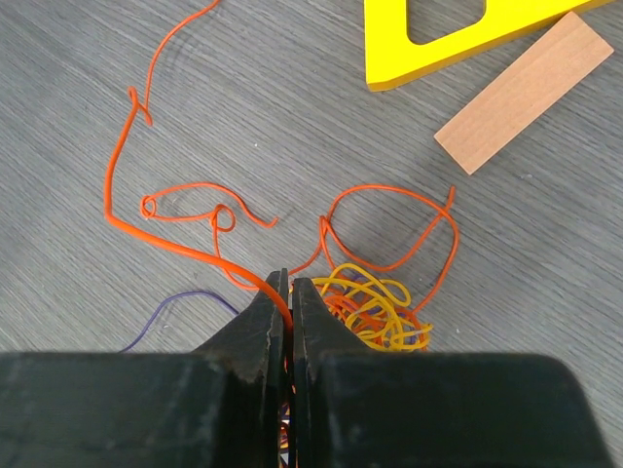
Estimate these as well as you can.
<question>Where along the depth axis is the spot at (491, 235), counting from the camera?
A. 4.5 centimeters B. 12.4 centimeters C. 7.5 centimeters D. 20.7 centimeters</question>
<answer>D.</answer>
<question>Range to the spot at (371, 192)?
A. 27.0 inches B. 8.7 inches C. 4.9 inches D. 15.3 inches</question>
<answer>B.</answer>
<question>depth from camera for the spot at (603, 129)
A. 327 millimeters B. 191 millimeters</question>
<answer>B.</answer>
